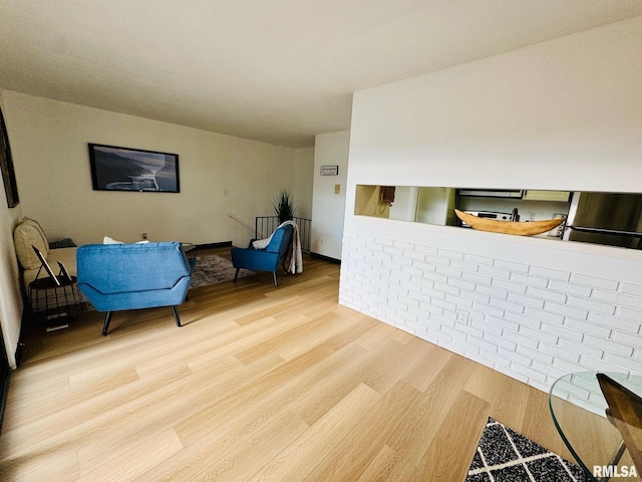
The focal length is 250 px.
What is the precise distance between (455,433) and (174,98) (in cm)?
428

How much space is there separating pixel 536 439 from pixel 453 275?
114 centimetres

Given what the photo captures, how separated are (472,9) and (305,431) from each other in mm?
2574

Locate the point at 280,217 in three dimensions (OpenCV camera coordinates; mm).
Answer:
(-899, -522, 5570)

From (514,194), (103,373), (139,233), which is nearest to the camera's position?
(103,373)

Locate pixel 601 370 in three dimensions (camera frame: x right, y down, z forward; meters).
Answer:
(1.82, 0.84, 1.64)

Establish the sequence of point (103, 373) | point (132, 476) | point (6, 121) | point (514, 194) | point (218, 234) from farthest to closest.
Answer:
point (218, 234) → point (6, 121) → point (514, 194) → point (103, 373) → point (132, 476)

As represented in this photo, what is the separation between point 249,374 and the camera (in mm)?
1870

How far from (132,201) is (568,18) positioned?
5.52 metres

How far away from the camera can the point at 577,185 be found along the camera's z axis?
1.66 metres

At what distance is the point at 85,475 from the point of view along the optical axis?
1161 millimetres

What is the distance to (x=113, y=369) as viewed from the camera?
6.07ft

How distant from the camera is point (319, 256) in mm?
5281

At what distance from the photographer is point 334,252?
16.3ft

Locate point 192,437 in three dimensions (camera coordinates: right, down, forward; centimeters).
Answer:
(-70, 107, 138)

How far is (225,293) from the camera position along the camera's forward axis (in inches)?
130

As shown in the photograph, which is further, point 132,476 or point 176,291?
point 176,291

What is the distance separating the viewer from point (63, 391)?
1.63m

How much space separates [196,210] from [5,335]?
3.72 meters

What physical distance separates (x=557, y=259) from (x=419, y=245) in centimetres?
96

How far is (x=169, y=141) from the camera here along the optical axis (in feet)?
15.1

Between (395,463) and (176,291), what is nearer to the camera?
(395,463)

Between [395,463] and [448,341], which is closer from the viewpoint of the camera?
[395,463]
